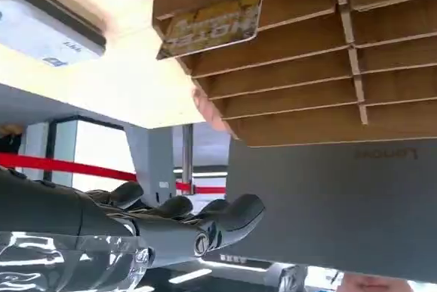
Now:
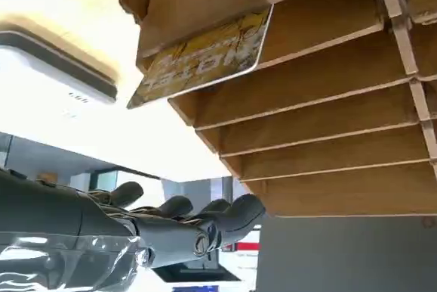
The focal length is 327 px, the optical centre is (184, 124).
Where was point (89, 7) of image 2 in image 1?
out of view
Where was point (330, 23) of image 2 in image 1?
[300, 4]
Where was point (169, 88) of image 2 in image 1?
[191, 47]
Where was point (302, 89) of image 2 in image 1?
[276, 49]
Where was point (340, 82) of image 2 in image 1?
[302, 45]
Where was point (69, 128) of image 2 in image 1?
[50, 75]
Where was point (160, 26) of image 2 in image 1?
out of view
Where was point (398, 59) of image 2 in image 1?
[342, 32]
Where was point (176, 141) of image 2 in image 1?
[151, 89]
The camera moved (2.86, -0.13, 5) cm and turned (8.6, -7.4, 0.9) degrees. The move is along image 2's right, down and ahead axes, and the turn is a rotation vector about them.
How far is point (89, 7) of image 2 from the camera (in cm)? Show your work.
Match in image 1: out of view, so can't triangulate
Depth ≈ 24.2 cm
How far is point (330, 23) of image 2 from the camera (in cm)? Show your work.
Match in image 1: (300, 4)
Lens distortion: small
Without the rotation = (300, 4) rotated by (-8.6, 7.4, -0.9) degrees = (342, 50)
Parallax in y = 50 - 23 = 27 px
Pixels from centre = 50 - 124 = -74 px
Depth = (focal length · move down - pixels from centre · move ahead) / parallax = (327 · (-0.13) - (-74) · 5) / 27 = (-42.51 - (-370)) / 27 = 327.49 / 27 = 12.1 cm
